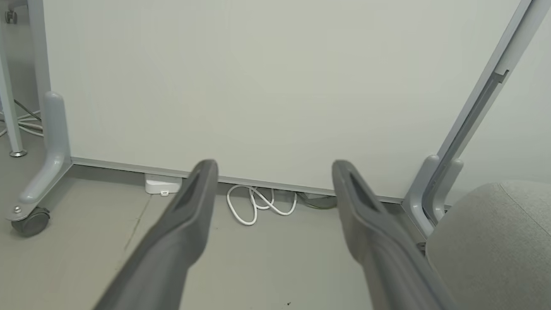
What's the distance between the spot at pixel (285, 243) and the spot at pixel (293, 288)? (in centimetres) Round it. 12 cm
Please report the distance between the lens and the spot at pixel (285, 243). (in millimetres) 775 mm
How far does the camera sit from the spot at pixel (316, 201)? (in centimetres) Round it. 93 cm
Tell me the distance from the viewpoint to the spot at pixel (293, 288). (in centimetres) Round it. 67 cm
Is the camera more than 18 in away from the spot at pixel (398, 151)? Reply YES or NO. YES
